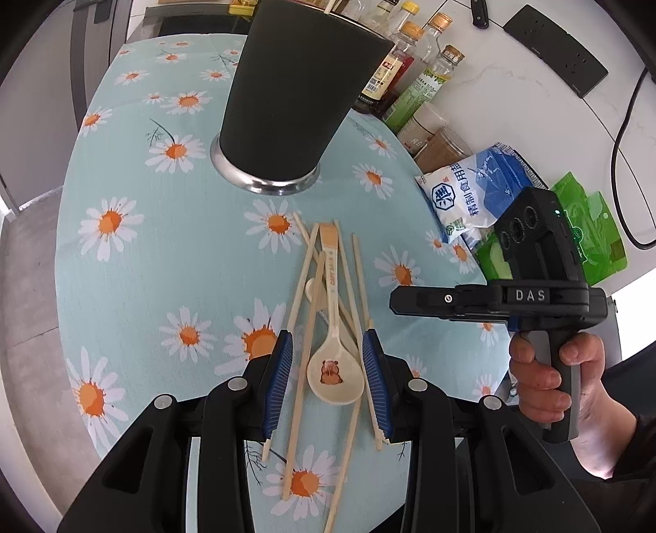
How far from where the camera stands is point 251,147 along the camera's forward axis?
18.5 cm

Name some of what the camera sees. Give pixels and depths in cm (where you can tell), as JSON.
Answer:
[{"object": "green packet", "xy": [590, 237]}, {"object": "blue-white salt bag", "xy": [471, 192], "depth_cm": 30.9}, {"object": "daisy tablecloth", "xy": [164, 254], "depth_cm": 15.9}, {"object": "tall black utensil holder", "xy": [295, 94], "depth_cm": 14.2}]

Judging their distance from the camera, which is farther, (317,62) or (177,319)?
(177,319)

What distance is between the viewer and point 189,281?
16.0 centimetres

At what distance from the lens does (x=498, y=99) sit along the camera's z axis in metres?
0.27

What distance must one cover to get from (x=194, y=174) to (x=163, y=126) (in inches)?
3.73

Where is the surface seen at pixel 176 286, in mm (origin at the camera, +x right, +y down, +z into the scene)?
(-107, 9, 155)

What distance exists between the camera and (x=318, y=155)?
22.5 cm

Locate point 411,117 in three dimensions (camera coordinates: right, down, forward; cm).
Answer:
(14.0, -26.7, 35.6)

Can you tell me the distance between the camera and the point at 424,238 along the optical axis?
0.30m

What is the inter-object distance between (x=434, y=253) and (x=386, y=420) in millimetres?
260

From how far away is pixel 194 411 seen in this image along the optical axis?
68 mm

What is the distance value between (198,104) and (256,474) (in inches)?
15.07

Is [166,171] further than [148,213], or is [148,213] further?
[166,171]

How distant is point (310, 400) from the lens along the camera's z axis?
0.16m

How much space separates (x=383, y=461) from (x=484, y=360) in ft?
0.61

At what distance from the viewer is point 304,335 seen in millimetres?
183

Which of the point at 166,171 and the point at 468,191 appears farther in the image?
the point at 468,191
